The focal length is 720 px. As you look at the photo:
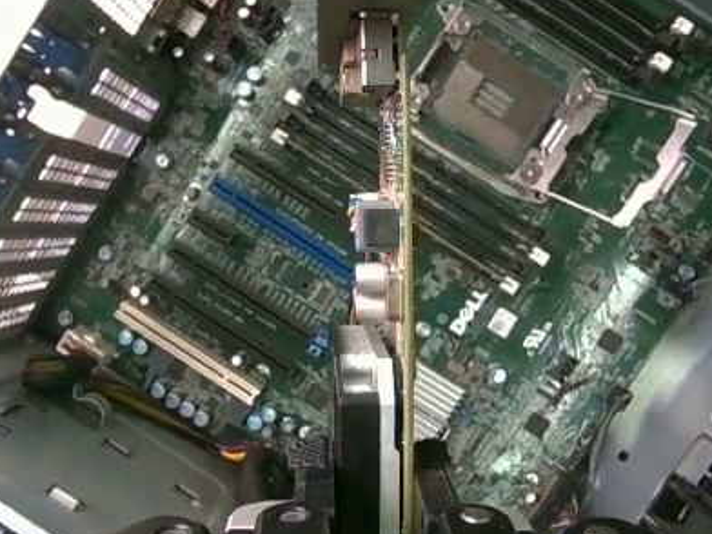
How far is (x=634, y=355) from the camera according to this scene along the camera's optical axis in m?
0.383

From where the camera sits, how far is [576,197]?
0.379 metres

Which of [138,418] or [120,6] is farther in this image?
[138,418]

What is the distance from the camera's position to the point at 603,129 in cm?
37.7

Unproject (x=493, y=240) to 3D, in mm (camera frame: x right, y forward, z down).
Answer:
(71, 377, -14)

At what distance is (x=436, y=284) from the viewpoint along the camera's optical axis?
1.248 ft

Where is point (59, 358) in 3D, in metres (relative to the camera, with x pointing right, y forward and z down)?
(-0.135, 0.320, 0.042)

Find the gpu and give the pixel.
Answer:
[384, 240]

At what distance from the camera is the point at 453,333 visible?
38.2 centimetres

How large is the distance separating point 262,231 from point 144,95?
0.301 ft

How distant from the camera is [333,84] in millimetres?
372

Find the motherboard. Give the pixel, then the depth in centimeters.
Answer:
(536,322), 38.2 centimeters

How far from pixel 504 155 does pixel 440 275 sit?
7.1 cm

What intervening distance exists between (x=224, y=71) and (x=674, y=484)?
303mm

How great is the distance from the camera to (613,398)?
0.374 m

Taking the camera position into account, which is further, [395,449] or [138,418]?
[138,418]

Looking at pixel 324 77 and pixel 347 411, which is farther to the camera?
pixel 324 77

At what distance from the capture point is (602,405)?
384 millimetres

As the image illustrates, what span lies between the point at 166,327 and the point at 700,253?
0.282 meters
